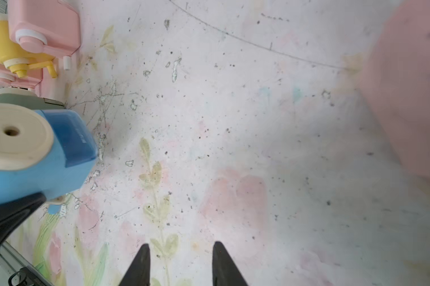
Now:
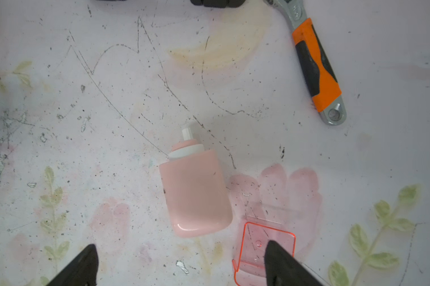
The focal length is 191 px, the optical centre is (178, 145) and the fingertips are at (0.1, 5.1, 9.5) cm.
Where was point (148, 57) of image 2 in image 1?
out of view
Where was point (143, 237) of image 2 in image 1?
[304, 237]
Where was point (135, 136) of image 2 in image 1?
[256, 56]
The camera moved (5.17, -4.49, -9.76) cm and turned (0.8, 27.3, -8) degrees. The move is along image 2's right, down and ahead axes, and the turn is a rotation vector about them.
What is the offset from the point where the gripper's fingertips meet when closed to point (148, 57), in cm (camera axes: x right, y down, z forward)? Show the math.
Match in image 1: out of view, so can't triangulate
Depth by eye ≈ 26.2 cm
Right of the camera ≈ -4.1 cm
Down from the camera ≈ -11.3 cm
From the fingertips = (right, down, depth) − fingertips = (-4.1, -11.3, 26.2) − (0.1, 5.1, 9.5) = (-4.2, -16.4, 16.7) cm
Between the fingers? no
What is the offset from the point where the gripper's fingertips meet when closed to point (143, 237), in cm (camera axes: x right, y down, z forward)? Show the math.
Match in image 1: (304, 237)
Lens distortion: small
Without the rotation = (304, 237) rotated by (-0.8, -27.3, 8) degrees = (188, 235)
Shift in x = 188 − 143 = 45 px
Pixels from centre = 188 − 178 = 10 px
Depth = (focal length × move right − pixels from centre × move ahead) / shift = (191 × 5.17 − 10 × (-9.76)) / 45 = (987.47 − (-97.6)) / 45 = 1085.07 / 45 = 24.1 cm
Right of the camera ≈ -4.5 cm
Down from the camera ≈ 10.8 cm
From the fingertips = (right, down, depth) − fingertips = (-4.5, 10.8, 24.1) − (0.1, 5.1, 9.5) = (-4.6, 5.7, 14.6) cm
Between the fingers? no
